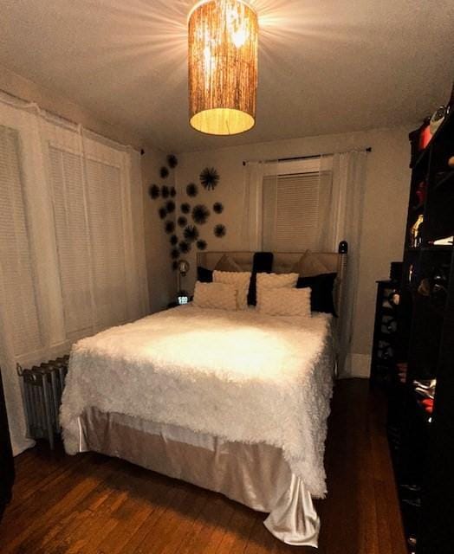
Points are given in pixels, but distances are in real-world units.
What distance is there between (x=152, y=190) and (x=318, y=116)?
77.6 inches

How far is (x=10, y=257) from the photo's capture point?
200cm

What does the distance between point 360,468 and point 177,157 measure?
3.72m

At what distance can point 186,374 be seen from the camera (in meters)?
1.54

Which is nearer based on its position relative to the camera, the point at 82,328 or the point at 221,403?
the point at 221,403

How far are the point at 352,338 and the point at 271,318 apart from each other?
1.25 metres

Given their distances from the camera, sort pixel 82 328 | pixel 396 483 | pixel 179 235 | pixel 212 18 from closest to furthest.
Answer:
pixel 212 18 < pixel 396 483 < pixel 82 328 < pixel 179 235

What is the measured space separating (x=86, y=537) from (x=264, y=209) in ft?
10.2

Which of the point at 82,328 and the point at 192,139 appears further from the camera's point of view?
the point at 192,139

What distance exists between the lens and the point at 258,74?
2.00 m

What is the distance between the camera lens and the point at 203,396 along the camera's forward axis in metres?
1.51

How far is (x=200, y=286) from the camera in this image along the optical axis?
9.88ft

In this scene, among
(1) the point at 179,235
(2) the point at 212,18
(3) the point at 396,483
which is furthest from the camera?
(1) the point at 179,235

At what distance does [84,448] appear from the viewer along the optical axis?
75.8 inches

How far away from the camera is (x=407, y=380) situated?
1629mm

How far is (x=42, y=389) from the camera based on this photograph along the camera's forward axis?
1951mm

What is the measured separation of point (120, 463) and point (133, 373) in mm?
748

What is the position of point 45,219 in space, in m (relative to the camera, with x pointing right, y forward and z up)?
(-1.39, 2.18, 0.44)

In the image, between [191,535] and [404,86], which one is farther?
[404,86]

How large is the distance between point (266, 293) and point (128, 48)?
2.06 metres

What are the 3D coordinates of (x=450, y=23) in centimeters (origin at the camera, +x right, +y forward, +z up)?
(117, 149, 133)

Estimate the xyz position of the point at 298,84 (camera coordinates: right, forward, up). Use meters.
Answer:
(0.53, 2.11, 1.43)

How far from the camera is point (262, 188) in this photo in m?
3.37
